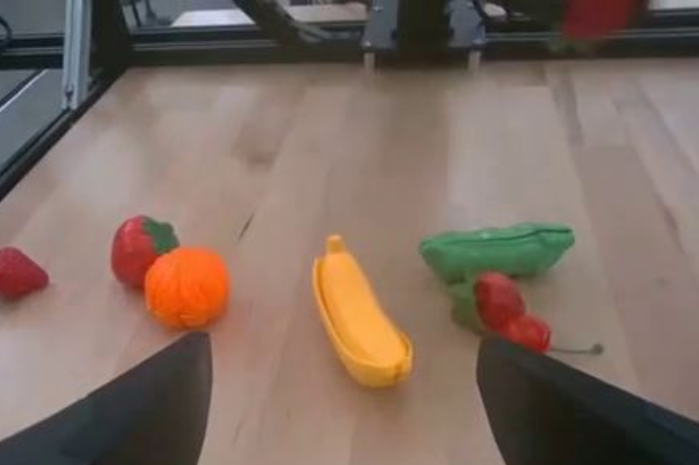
Which side of the red fruit at (13,276) is its far side from the gripper, right or left, as the camera sees it?
Left.
Suppose the green pea pod at (519,252) and the red fruit at (13,276) trade spots. Would the green pea pod at (519,252) then be the one farther left in the image?
Yes.
